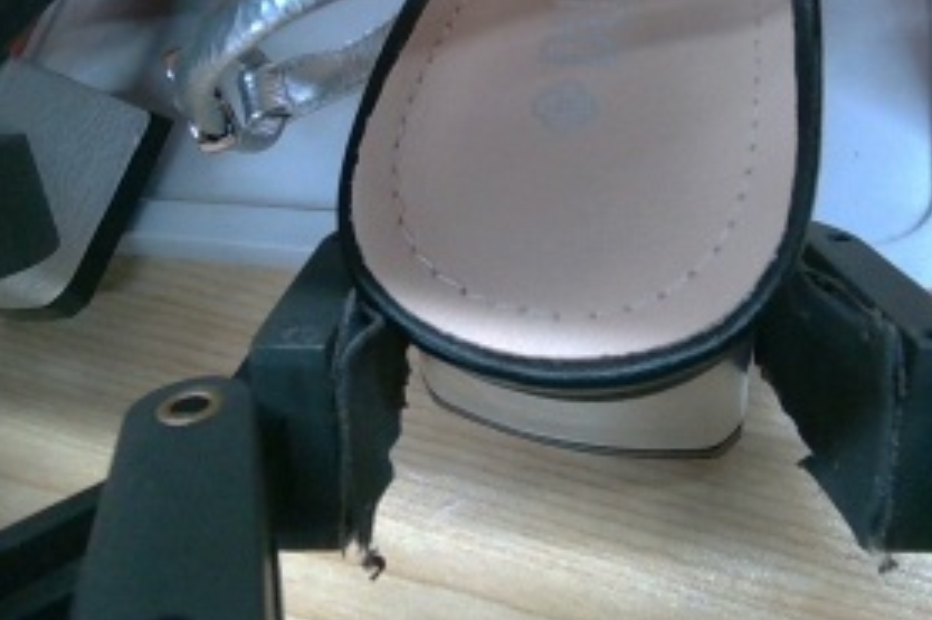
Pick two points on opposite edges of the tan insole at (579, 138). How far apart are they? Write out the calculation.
True size ≈ 5.0 cm
Edges: (359, 149), (795, 128)
Size in the image = √((795 − 359)² + (149 − 128)²) = 437 px
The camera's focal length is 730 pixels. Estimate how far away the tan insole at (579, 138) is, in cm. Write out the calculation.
Distance from the camera = focal length × true size / size in the image = 730 × 5.0 / 437 = 8.4 cm
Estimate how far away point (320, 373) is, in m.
0.068
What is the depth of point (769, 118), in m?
0.079
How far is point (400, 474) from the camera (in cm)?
13.7
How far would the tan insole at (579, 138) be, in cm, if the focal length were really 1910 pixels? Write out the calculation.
Distance from the camera = focal length × true size / size in the image = 1910 × 5.0 / 437 = 21.9 cm
